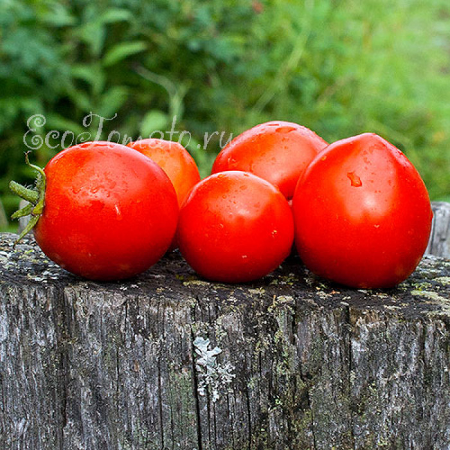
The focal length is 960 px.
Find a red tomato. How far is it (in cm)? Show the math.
Position in the image: (362, 214)
Edges: (354, 137), (368, 287)
Span in pixels = sqrt((368 - 354)^2 + (287 - 137)^2) = 151 px
Actual span ≈ 7.0 cm
Depth = focal length * actual span / span in pixels = 960 * 7.0 / 151 = 44.5 cm
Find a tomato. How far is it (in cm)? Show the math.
Position in the image: (106, 211)
Edges: (47, 182), (169, 243)
Span in pixels = sqrt((169 - 47)^2 + (243 - 182)^2) = 136 px
Actual span ≈ 6.2 cm
Depth = focal length * actual span / span in pixels = 960 * 6.2 / 136 = 43.8 cm
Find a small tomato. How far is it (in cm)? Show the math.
Position in the image: (234, 227)
Edges: (177, 233), (292, 222)
Span in pixels = sqrt((292 - 177)^2 + (233 - 222)^2) = 116 px
Actual span ≈ 5.4 cm
Depth = focal length * actual span / span in pixels = 960 * 5.4 / 116 = 44.7 cm
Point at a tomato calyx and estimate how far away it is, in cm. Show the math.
Position in the image: (30, 198)
Edges: (17, 243), (28, 152)
Span in pixels = sqrt((28 - 17)^2 + (243 - 152)^2) = 92 px
Actual span ≈ 4.2 cm
Depth = focal length * actual span / span in pixels = 960 * 4.2 / 92 = 43.8 cm
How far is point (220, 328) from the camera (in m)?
0.43
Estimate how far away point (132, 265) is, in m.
0.45
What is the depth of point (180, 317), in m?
0.43
